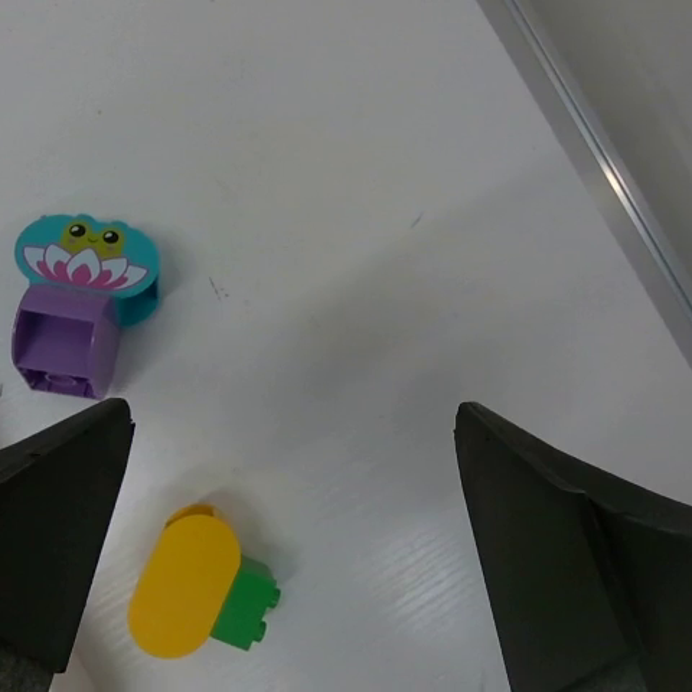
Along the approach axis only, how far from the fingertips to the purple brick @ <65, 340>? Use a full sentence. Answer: Looking down the gripper's axis, the fingertips are behind the purple brick @ <65, 340> by 6.8 cm.
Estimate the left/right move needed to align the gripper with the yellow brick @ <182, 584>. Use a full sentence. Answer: To be in line with the yellow brick @ <182, 584>, the fingertips should slide 5.1 cm left.
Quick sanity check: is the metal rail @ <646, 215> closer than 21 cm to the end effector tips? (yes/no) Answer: no
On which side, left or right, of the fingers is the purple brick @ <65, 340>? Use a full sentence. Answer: To line up with the purple brick @ <65, 340>, the gripper must shift left.
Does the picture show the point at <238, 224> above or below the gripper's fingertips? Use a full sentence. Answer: The point at <238, 224> appears above the gripper's fingertips in the picture.
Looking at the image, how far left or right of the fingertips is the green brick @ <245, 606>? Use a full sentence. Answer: The side offset from the fingertips to the green brick @ <245, 606> works out to 2.4 cm left.
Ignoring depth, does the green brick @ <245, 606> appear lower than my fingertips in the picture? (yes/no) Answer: Yes.
